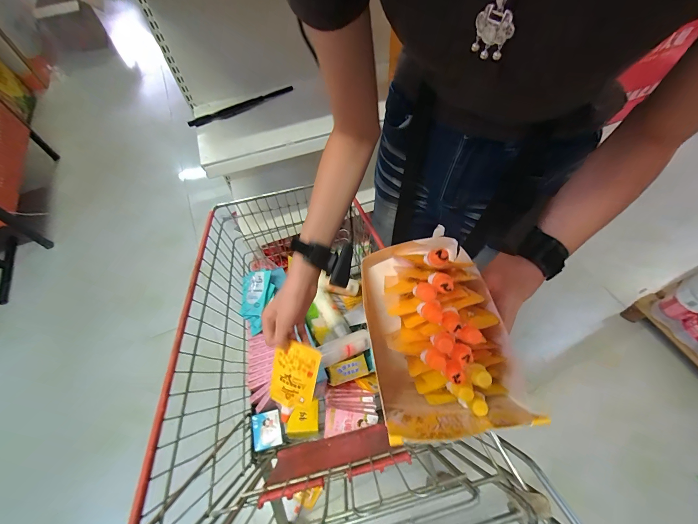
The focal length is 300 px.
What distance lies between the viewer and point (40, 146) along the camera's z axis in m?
2.009

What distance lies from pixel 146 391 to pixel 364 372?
168.3 centimetres

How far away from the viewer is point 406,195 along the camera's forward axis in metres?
0.534

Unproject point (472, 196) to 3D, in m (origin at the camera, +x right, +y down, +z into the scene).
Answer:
(0.195, -0.103, 0.471)

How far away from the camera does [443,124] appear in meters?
0.413

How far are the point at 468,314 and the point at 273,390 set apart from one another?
1.120 feet

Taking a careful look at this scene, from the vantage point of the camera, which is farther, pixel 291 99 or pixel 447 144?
pixel 291 99

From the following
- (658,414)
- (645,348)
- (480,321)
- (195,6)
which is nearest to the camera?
(480,321)

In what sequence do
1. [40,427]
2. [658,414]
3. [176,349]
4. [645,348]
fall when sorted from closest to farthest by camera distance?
[176,349], [658,414], [645,348], [40,427]

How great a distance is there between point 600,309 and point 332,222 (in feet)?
4.715

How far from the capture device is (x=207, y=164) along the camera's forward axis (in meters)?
0.748

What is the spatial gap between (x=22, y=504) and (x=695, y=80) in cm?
230.1

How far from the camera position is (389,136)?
498 mm

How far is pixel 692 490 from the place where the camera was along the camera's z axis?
36.85 inches

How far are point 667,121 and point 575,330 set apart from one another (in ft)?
4.228

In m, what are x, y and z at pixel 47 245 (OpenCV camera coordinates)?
(-1.730, -0.095, 1.720)

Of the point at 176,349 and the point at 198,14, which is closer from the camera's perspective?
the point at 176,349

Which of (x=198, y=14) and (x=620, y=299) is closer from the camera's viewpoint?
(x=198, y=14)

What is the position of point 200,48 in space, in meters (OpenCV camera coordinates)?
(-0.421, -0.604, 0.847)

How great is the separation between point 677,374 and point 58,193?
3.388 m

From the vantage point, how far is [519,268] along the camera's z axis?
0.338 m

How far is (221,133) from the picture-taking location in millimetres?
823

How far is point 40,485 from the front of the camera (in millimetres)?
1336
